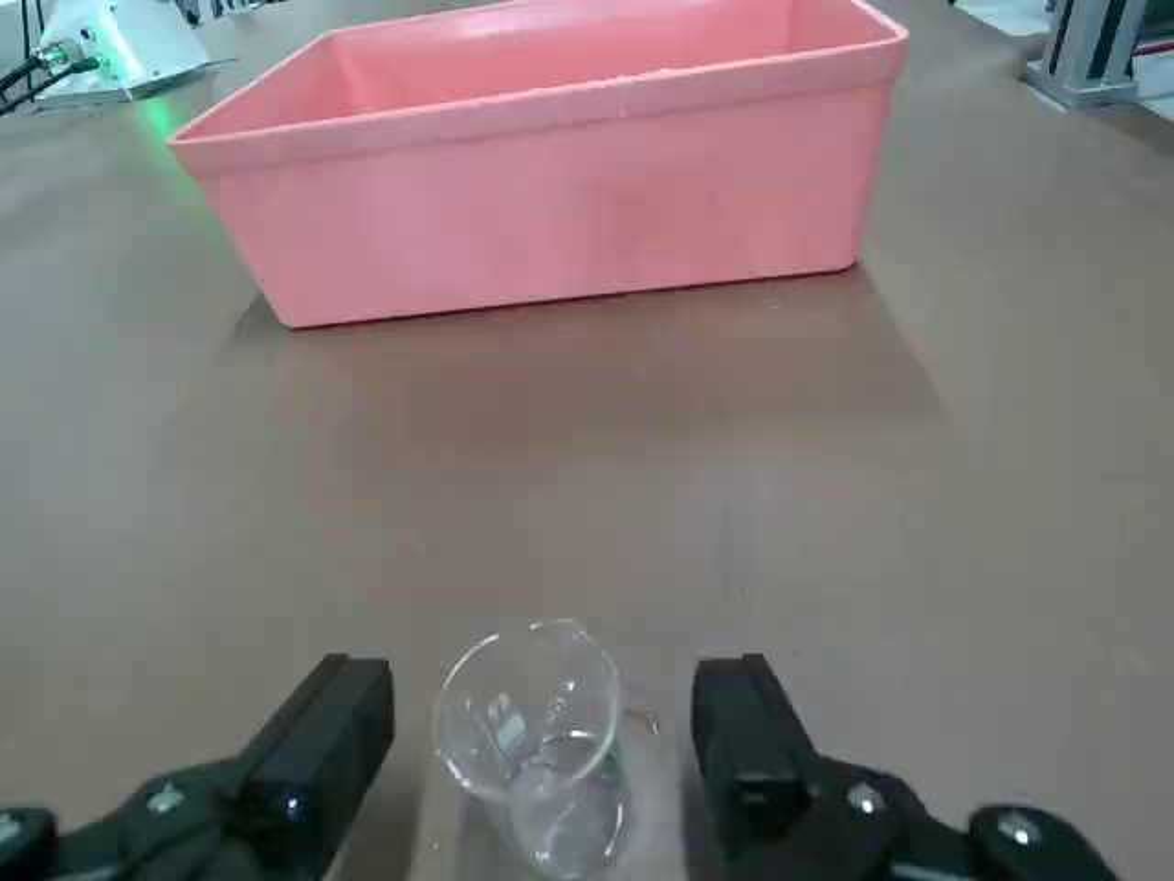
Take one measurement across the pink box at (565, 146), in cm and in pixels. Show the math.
True size ≈ 30.1 cm
Edges: (201, 186), (887, 112)
Apparent size = √((887 − 201)² + (186 − 112)²) = 690 px
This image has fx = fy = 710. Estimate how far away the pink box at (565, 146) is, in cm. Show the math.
Distance = focal length × true size / apparent size = 710 × 30.1 / 690 = 31.0 cm
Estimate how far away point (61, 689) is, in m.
0.220
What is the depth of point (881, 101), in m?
0.290
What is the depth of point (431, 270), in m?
0.348
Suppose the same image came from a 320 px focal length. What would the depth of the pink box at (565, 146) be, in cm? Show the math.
Distance = focal length × true size / apparent size = 320 × 30.1 / 690 = 14.0 cm
